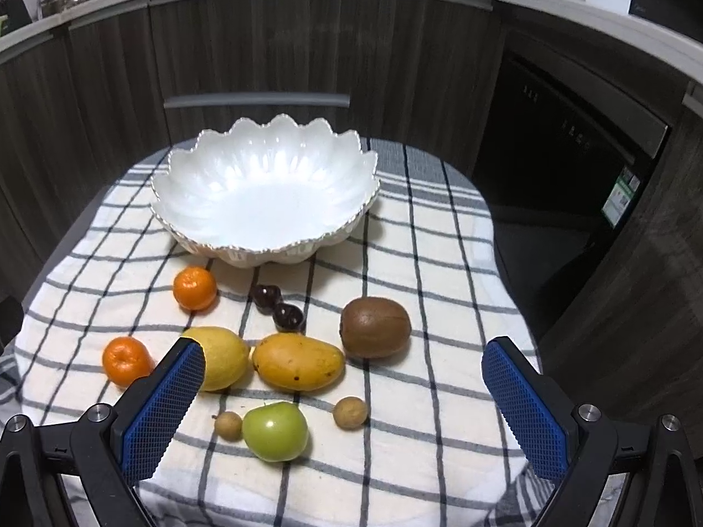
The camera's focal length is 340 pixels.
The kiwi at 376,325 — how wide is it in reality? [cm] I'd put it at 6.1 cm.
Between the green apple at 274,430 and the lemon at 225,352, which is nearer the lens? The green apple is closer to the camera.
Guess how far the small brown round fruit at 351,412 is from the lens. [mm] Its depth is about 241 mm.
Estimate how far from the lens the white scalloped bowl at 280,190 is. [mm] Maybe 475 mm.
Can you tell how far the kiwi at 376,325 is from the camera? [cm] Looks like 27.8 cm.
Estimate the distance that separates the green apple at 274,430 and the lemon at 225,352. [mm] Roughly 74 mm.
